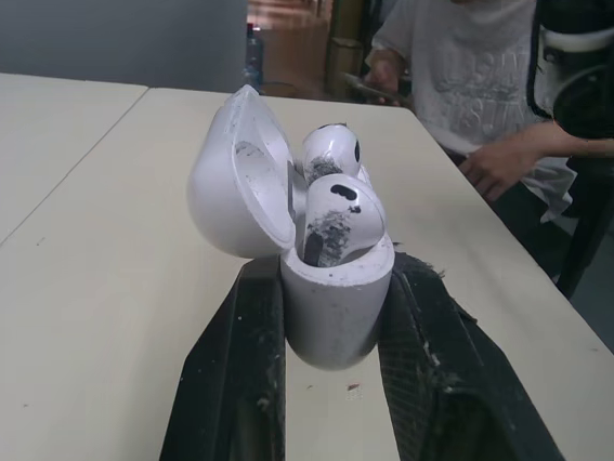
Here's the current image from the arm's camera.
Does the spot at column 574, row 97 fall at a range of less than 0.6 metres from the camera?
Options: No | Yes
Yes
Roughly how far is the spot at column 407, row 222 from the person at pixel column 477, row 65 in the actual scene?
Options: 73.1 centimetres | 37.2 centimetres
73.1 centimetres
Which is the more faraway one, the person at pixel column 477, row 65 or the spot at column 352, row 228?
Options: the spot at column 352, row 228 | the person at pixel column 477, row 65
the person at pixel column 477, row 65
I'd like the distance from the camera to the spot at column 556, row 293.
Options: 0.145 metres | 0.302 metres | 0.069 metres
0.302 metres
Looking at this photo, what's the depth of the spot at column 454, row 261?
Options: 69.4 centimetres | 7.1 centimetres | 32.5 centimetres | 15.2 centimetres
32.5 centimetres
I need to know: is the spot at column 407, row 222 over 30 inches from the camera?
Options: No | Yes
No
